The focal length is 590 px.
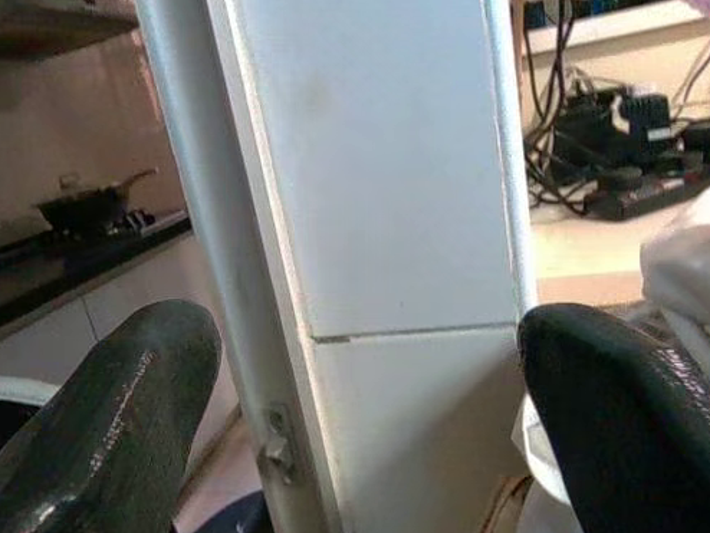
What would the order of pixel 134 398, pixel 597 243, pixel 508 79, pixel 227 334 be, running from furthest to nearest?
pixel 597 243 > pixel 227 334 > pixel 508 79 > pixel 134 398

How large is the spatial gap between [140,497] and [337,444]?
288mm

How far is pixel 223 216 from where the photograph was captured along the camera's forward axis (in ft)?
0.976

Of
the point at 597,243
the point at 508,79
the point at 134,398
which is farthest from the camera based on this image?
the point at 597,243

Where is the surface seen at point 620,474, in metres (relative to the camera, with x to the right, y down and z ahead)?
(0.033, 0.026, 0.073)

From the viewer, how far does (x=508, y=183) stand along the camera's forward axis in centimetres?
28.1

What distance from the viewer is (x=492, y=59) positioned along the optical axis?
10.54 inches

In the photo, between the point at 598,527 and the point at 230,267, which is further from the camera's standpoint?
the point at 230,267

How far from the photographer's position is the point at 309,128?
288 mm

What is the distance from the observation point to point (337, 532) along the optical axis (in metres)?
0.359

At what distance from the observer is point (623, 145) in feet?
2.452

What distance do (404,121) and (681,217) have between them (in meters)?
0.126

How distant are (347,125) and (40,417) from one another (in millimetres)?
239

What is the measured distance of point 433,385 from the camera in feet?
1.050

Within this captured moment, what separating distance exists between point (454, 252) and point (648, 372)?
227mm

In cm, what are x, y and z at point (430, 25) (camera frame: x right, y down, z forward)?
(3.5, -11.0, 26.6)

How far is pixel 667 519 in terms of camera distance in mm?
65

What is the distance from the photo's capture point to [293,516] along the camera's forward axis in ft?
1.170

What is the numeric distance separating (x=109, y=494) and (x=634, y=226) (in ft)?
1.890

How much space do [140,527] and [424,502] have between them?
30.6cm

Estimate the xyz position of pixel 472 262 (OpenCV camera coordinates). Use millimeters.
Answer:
(59, -2, 295)

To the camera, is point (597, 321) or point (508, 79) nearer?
point (597, 321)

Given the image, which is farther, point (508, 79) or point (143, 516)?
point (508, 79)
